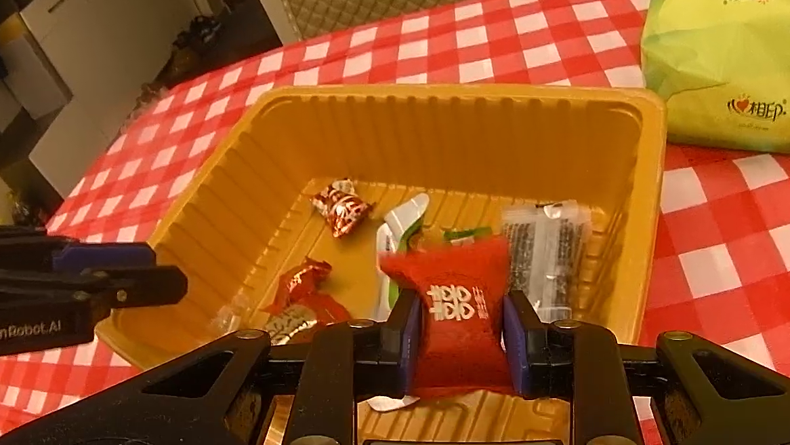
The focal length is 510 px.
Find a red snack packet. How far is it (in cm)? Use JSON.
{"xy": [461, 285], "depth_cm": 12.9}
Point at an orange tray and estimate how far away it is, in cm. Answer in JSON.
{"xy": [484, 150], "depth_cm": 29.2}
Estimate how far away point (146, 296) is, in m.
0.20
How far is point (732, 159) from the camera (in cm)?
27.7
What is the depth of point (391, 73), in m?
0.44
